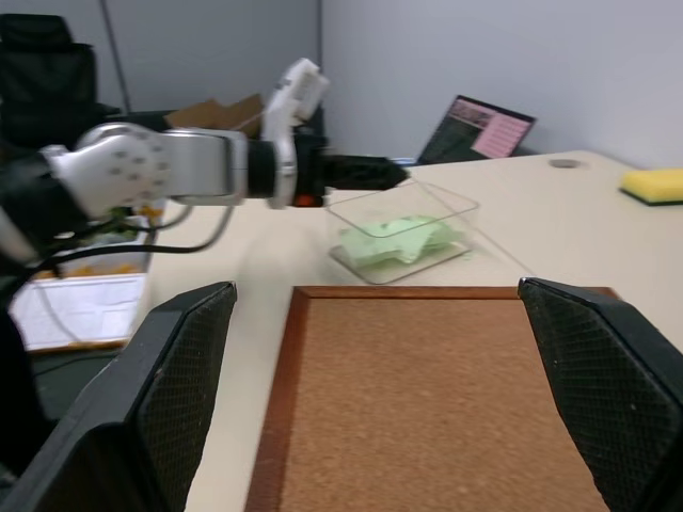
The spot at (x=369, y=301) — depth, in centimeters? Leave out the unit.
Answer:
39.8
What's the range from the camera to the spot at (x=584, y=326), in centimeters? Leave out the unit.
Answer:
7.7
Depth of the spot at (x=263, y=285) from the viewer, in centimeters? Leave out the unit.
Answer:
42.7
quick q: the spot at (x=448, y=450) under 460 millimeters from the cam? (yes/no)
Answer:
yes
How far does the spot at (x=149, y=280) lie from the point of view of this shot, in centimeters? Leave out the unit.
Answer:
44.0
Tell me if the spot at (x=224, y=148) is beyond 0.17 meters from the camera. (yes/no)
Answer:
yes
